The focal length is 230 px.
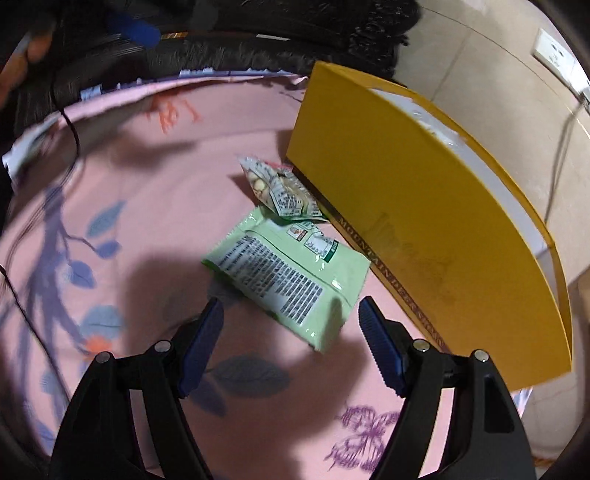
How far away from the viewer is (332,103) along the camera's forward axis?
14.9 cm

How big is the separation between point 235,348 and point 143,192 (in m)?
0.150

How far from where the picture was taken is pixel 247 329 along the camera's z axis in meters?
0.132

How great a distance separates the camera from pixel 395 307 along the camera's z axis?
0.557 feet

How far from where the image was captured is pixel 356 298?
0.162m

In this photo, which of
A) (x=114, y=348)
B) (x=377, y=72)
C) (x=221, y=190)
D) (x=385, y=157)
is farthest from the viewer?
(x=377, y=72)

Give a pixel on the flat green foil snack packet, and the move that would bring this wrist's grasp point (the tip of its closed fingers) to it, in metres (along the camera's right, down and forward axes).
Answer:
[288, 275], offset (-0.004, -0.014, 0.023)

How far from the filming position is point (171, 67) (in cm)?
21.2

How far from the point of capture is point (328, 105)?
15.2 cm

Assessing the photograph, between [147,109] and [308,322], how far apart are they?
30.6cm

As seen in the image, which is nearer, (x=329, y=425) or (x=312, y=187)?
(x=329, y=425)

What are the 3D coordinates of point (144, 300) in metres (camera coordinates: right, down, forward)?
(-0.096, 0.037, 0.120)

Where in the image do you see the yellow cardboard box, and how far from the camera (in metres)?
(423, 221), 0.132 metres

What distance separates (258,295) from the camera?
0.141 m

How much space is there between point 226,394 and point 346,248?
13.5cm

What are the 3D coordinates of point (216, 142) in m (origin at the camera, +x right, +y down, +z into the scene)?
(-0.086, -0.112, 0.229)

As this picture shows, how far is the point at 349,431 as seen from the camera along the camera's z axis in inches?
4.16

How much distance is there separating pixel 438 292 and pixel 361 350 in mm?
71

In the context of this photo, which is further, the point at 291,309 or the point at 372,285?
the point at 372,285
